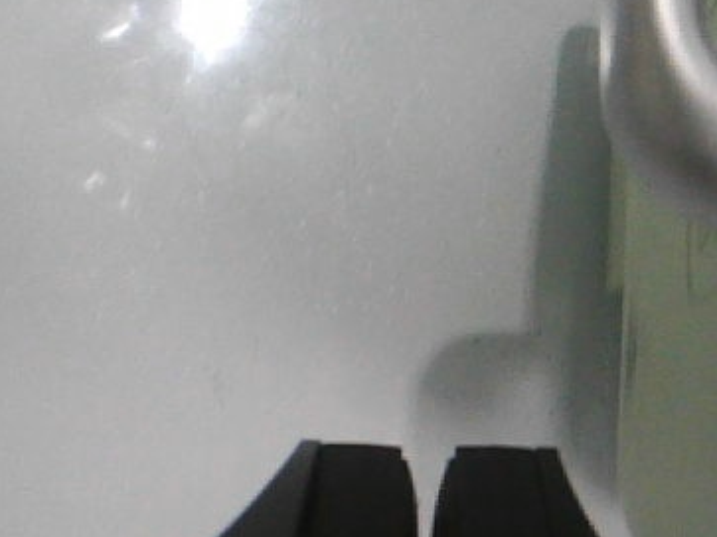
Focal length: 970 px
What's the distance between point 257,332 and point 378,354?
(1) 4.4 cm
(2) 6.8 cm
(1)
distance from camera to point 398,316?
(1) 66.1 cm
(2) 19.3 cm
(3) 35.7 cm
(3)
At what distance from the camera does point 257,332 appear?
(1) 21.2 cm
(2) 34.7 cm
(2)
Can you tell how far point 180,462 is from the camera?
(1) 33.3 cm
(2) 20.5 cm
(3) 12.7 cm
(1)
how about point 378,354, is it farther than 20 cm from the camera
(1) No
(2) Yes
(2)
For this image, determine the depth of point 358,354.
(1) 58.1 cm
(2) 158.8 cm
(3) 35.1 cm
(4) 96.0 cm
(3)
